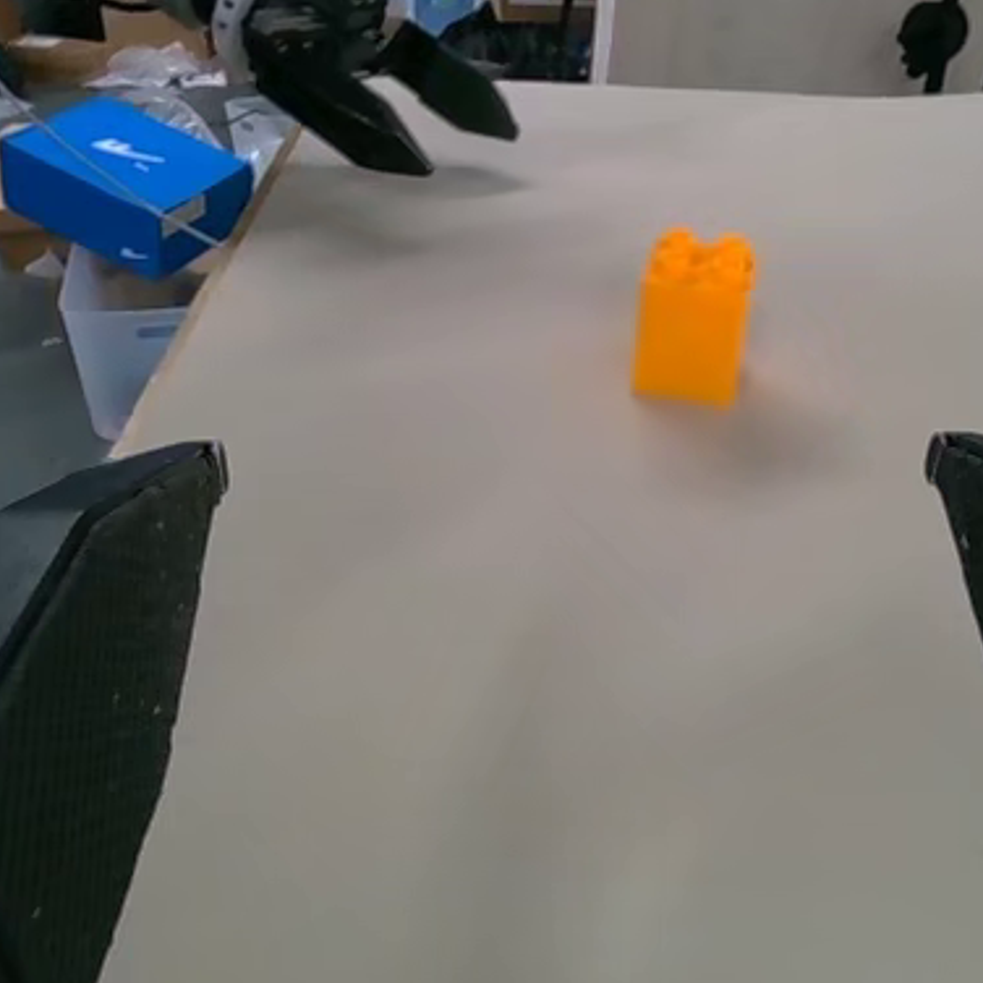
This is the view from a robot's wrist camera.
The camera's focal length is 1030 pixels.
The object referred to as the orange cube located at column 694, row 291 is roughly 5 centimeters long.
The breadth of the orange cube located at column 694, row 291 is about 3 centimeters.
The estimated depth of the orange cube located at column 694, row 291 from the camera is 30 centimeters.
